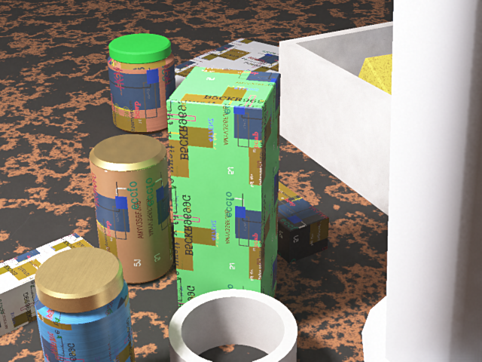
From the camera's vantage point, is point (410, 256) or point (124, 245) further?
point (124, 245)

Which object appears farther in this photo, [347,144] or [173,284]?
[347,144]

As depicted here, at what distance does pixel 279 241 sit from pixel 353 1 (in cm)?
89.7

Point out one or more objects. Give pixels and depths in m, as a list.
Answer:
- box (225, 180): 0.550 m

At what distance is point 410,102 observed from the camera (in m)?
0.331

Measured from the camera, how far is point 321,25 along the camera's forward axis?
1354 millimetres

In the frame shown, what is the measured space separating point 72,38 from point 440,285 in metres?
1.055

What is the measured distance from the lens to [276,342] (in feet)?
1.914

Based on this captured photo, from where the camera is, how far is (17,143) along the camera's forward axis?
36.87 inches

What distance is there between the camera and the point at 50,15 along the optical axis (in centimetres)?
141.9

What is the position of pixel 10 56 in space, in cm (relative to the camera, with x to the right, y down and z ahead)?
(-37.2, -20.2, 122.0)

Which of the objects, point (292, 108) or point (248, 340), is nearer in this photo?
point (248, 340)

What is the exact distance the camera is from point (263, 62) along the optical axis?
1.187 metres

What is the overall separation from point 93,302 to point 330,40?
1.794 feet

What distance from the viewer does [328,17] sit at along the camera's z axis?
139.4 cm

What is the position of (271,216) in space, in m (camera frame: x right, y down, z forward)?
(0.024, 0.028, 0.604)

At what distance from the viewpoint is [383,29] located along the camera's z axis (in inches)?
37.38

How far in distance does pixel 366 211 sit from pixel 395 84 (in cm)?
45.9
